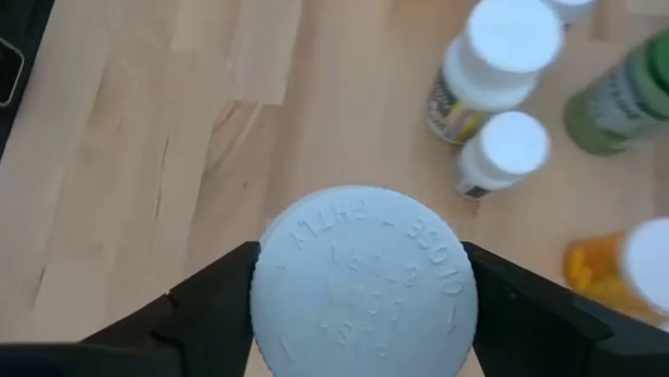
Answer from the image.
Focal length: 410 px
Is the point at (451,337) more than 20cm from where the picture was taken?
Nope.
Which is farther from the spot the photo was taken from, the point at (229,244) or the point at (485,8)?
The point at (229,244).
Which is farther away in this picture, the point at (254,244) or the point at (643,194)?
The point at (643,194).
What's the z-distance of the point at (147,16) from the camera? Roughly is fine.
Approximately 30cm.
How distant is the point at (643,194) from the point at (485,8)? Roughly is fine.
Approximately 17cm.
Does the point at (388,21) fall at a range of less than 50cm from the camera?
Yep.
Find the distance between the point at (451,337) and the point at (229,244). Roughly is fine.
Approximately 20cm.
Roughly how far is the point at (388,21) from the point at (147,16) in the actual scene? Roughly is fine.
Approximately 18cm.
